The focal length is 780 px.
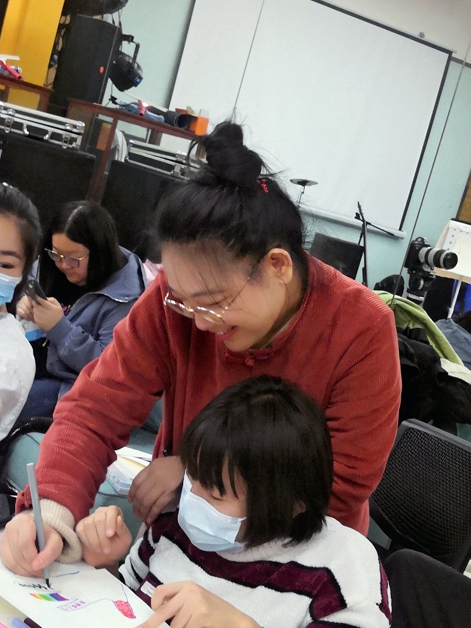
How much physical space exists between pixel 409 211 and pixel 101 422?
4.15 meters

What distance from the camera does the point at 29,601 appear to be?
3.03 feet

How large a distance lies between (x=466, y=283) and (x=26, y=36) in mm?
3287

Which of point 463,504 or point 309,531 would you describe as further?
point 463,504

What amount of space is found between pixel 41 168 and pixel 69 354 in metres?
1.73

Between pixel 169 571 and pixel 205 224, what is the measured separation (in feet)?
1.75

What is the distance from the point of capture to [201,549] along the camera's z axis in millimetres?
1198

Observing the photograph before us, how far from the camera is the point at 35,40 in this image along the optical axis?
5165 mm

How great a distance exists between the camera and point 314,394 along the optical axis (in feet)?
4.29

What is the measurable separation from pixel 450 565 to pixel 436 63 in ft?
12.7

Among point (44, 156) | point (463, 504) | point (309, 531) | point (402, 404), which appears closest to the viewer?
point (309, 531)

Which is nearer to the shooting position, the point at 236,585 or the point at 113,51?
the point at 236,585

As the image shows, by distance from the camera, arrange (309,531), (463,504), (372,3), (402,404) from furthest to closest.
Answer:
(372,3)
(402,404)
(463,504)
(309,531)

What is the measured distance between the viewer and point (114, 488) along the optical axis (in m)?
1.82

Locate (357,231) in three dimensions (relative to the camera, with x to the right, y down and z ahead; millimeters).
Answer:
(787, -536, 5054)

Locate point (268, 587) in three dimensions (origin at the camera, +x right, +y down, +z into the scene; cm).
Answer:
(5, 39, 113)

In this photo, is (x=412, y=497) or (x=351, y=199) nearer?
(x=412, y=497)

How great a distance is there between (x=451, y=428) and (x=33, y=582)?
2337 mm

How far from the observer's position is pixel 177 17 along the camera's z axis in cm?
474

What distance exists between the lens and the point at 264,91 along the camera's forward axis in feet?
16.0

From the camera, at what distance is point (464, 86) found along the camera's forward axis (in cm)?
498

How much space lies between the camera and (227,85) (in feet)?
15.8

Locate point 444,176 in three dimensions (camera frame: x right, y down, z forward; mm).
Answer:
(1362, -893, 5103)
